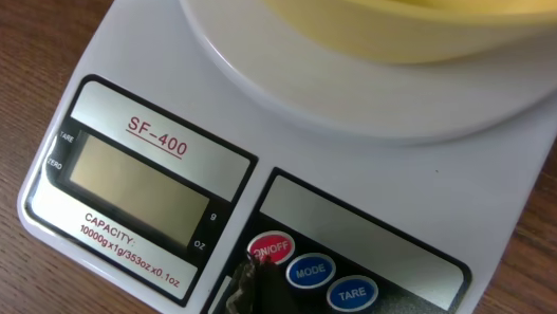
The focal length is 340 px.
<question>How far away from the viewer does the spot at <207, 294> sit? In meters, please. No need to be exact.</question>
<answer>0.11 m</answer>
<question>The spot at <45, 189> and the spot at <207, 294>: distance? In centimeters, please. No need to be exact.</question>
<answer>7 cm</answer>
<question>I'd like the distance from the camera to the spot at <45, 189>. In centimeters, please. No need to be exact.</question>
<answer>12 cm</answer>
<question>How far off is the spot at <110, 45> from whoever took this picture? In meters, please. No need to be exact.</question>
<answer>0.12 m</answer>
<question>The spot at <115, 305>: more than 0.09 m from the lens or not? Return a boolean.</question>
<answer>True</answer>
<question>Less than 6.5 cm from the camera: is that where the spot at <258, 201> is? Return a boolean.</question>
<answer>False</answer>
